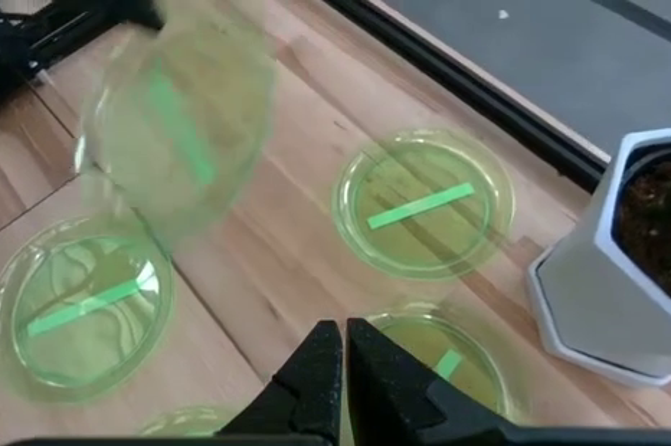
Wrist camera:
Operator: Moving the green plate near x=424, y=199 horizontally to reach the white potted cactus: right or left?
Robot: right
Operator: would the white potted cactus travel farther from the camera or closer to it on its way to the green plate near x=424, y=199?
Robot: farther
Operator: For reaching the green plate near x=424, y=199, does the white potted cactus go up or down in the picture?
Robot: up
